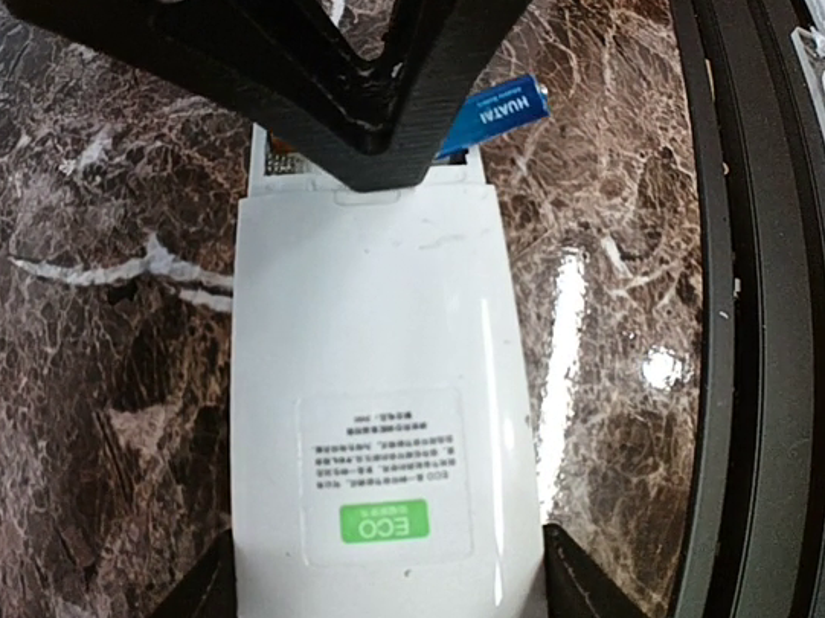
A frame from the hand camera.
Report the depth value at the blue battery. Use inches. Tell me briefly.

That's 4.0 inches.

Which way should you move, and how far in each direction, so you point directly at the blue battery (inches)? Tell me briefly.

0.8 inches right and 3.0 inches up, roughly.

